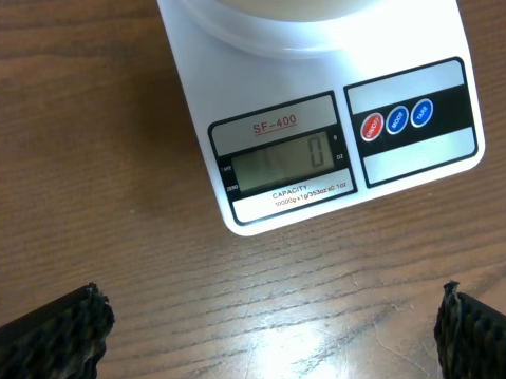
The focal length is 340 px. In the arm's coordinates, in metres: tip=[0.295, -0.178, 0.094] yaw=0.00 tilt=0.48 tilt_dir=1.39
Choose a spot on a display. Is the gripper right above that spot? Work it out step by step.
Display: pixel (281, 163)
Where the gripper would land: (257, 252)
Gap right in the picture: about 0.011 m
Gap up in the picture: about 0.050 m
Picture right, in the arm's axes = (cos(yaw), sin(yaw)) = (cos(0.00), sin(0.00)) = (1.000, 0.000)
Picture up, in the arm's axes = (-sin(yaw), cos(yaw)) = (0.000, 1.000)
Move = gap right * picture right + gap up * picture up = 0.011 * (1.000, 0.000) + 0.050 * (0.000, 1.000) = (0.011, 0.050) m
New position = tip + move = (0.295, -0.178) + (0.011, 0.050) = (0.306, -0.128) m
Distance to move = sqrt(0.011^2 + 0.050^2) = 0.051 m
Lined up (within 0.02 m)? 0.051 >= 0.02, so no
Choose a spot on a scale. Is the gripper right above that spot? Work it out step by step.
Scale: pixel (333, 100)
Where the gripper would land: (257, 252)
Gap right in the picture: about 0.037 m
Gap up in the picture: about 0.083 m
Picture right, in the arm's axes = (cos(yaw), sin(yaw)) = (cos(0.00), sin(0.00)) = (1.000, 0.000)
Picture up, in the arm's axes = (-sin(yaw), cos(yaw)) = (0.000, 1.000)
Move = gap right * picture right + gap up * picture up = 0.037 * (1.000, 0.000) + 0.083 * (0.000, 1.000) = (0.037, 0.083) m
New position = tip + move = (0.295, -0.178) + (0.037, 0.083) = (0.332, -0.095) m
Distance to move = sqrt(0.037^2 + 0.083^2) = 0.091 m
Lined up (within 0.02 m)? 0.091 >= 0.02, so no
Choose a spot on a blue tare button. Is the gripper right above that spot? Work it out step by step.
Blue tare button: pixel (396, 120)
Where the gripper would land: (257, 252)
Gap right in the picture: about 0.072 m
Gap up in the picture: about 0.074 m
Picture right, in the arm's axes = (cos(yaw), sin(yaw)) = (cos(0.00), sin(0.00)) = (1.000, 0.000)
Picture up, in the arm's axes = (-sin(yaw), cos(yaw)) = (0.000, 1.000)
Move = gap right * picture right + gap up * picture up = 0.072 * (1.000, 0.000) + 0.074 * (0.000, 1.000) = (0.072, 0.074) m
New position = tip + move = (0.295, -0.178) + (0.072, 0.074) = (0.367, -0.104) m
Distance to move = sqrt(0.072^2 + 0.074^2) = 0.103 m
Lined up (within 0.02 m)? 0.103 >= 0.02, so no
